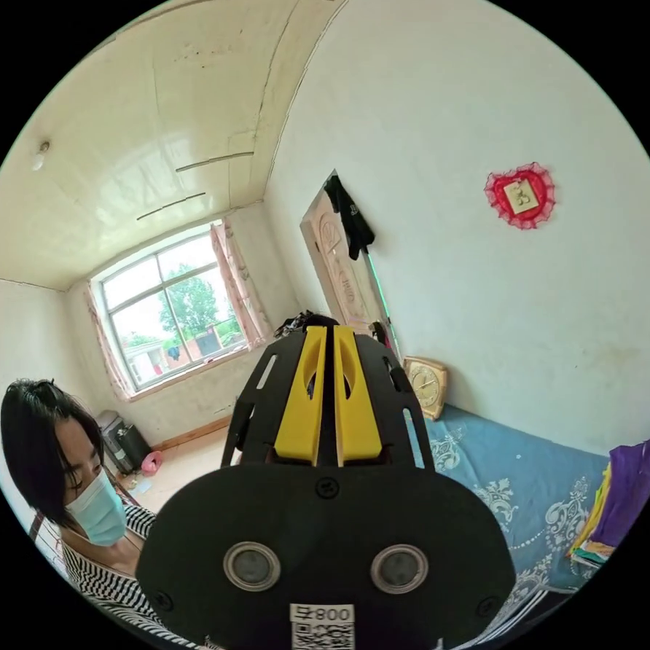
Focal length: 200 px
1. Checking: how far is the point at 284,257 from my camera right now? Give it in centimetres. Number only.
372.5
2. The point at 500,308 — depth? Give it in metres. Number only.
0.777
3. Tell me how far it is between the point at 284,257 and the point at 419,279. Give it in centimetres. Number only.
302.7
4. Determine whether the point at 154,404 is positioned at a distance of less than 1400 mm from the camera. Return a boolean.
false
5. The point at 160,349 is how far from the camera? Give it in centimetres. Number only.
316.3
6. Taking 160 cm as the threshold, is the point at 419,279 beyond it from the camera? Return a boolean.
false
